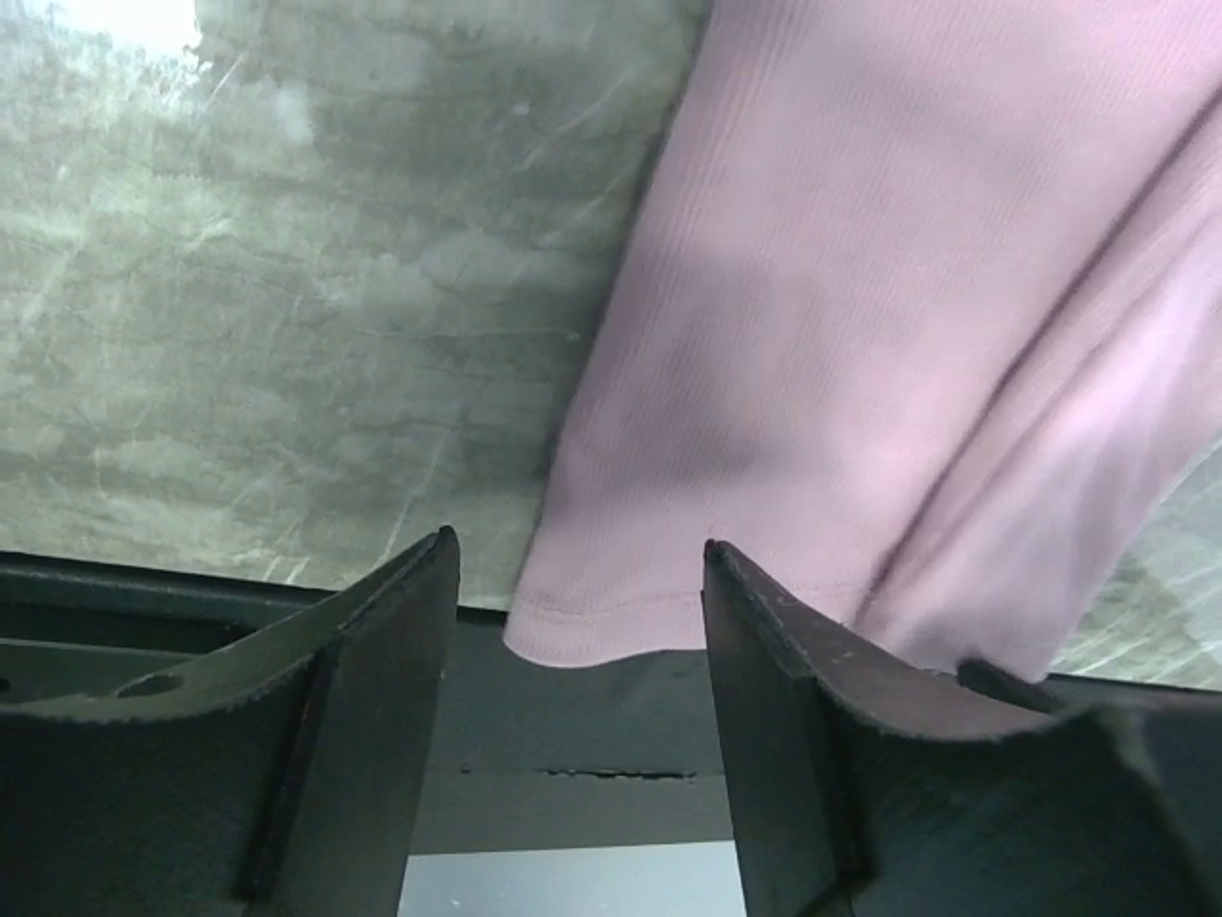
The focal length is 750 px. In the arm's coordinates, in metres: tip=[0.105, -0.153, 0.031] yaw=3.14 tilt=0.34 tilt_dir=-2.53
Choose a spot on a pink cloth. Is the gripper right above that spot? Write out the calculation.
Pink cloth: at (905, 362)
Spot straight below the gripper: (558, 490)
Offset right in the image: about 0.084 m
Offset up in the image: about 0.017 m
Image right, in the arm's axes = (cos(yaw), sin(yaw)) = (cos(3.14), sin(3.14)) = (-1.000, 0.002)
Image up, in the arm's axes = (-sin(yaw), cos(yaw)) = (-0.002, -1.000)
Move = offset right * image right + offset up * image up = 0.084 * (-1.000, 0.002) + 0.017 * (-0.002, -1.000) = (-0.084, -0.017) m
New position = tip + move = (0.105, -0.153) + (-0.084, -0.017) = (0.021, -0.170) m
Length of the move = sqrt((-0.084)^2 + (-0.017)^2) = 0.086 m
Lined up (within 0.02 m)? 0.086 >= 0.02, so no
